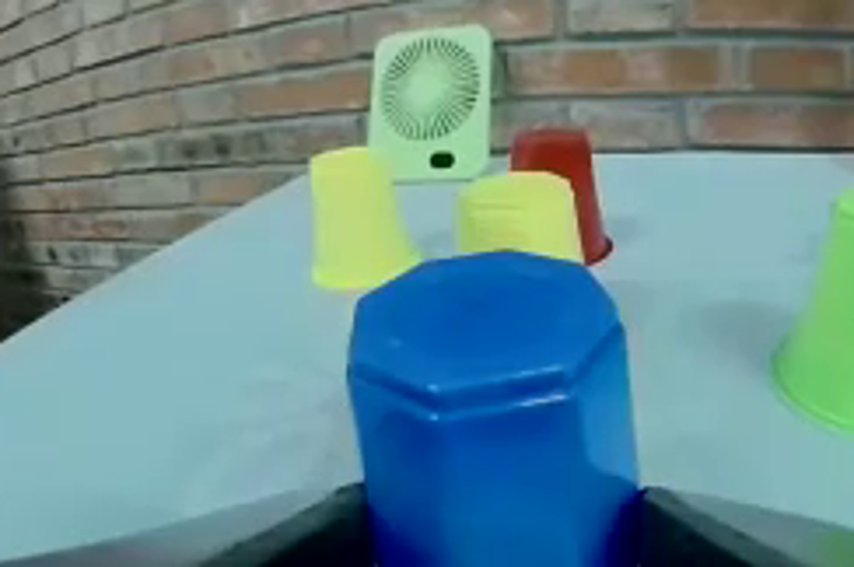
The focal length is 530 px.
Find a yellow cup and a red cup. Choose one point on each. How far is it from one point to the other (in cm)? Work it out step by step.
Yellow cup: pixel (519, 211), depth ≈ 20.2 cm
Red cup: pixel (544, 148), depth ≈ 30.3 cm
Difference across the image ≈ 4.5 cm
Depth difference = 30.3 - 20.2 = 10.1 cm
Straight-line distance = √(difference across the image² + depth difference²) = √(4.5² + 10.1²) = 11.1 cm
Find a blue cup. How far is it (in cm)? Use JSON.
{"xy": [488, 365], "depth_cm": 7.6}
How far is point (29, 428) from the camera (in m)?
0.19
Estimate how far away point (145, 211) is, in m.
0.76
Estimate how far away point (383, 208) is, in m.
0.32
